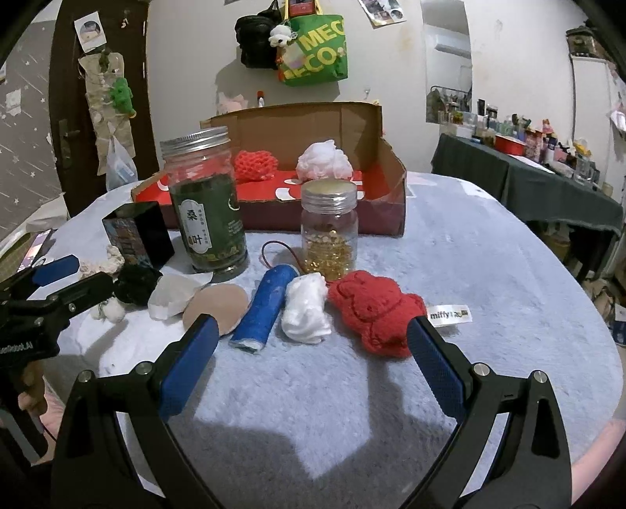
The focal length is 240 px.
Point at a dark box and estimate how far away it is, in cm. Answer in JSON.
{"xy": [135, 228], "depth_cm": 18.6}
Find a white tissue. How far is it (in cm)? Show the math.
Position in the image: (305, 322)
Opposite edges: (283, 311), (323, 307)
Apparent span = sqrt((323 - 283)^2 + (311 - 307)^2) = 40 px
Actual span: about 2.5 cm
Depth = focal length * actual span / apparent span = 240 * 2.5 / 40 = 15.0 cm
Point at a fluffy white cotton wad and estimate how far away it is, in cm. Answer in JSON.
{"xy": [322, 159], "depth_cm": 36.1}
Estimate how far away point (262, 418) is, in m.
0.102
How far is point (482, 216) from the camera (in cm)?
28.8
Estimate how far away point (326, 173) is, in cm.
36.8
